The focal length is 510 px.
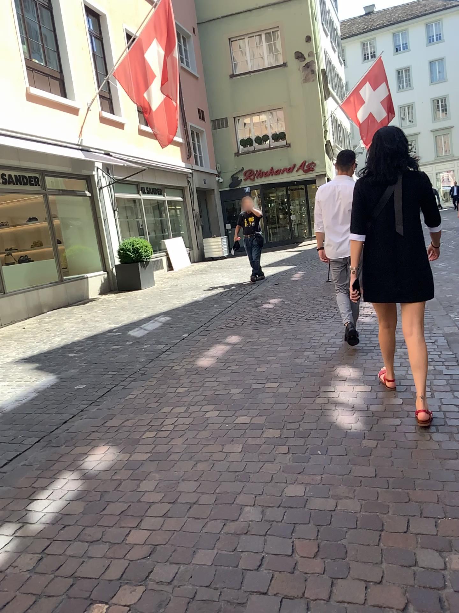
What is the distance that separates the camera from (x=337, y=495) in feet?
7.59

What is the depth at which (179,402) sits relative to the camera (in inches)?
150

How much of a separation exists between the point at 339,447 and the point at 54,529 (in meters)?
1.48

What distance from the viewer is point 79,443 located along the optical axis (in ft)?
10.9

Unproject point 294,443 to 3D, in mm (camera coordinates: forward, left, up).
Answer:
(2887, -360, -781)

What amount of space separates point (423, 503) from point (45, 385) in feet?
11.7

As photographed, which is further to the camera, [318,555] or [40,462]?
[40,462]

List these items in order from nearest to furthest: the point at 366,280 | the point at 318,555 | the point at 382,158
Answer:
the point at 318,555 → the point at 382,158 → the point at 366,280

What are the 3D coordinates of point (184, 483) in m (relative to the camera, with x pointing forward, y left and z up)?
(2.59, 0.23, -0.91)

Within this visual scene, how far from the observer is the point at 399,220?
295 centimetres

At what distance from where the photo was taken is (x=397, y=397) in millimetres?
3412

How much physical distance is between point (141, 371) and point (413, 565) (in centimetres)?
334

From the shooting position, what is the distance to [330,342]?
493 centimetres

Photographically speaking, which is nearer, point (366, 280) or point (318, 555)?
point (318, 555)

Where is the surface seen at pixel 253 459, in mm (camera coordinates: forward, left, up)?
(2748, -124, -834)

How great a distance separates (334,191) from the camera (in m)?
4.49

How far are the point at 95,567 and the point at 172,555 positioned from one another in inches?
12.0

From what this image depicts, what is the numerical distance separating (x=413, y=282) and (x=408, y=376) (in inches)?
35.2

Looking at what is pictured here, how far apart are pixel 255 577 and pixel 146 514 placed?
698mm

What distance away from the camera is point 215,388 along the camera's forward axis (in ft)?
13.2

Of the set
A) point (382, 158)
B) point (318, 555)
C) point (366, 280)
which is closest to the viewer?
point (318, 555)

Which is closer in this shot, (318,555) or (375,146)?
(318,555)

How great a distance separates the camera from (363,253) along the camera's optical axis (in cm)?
309
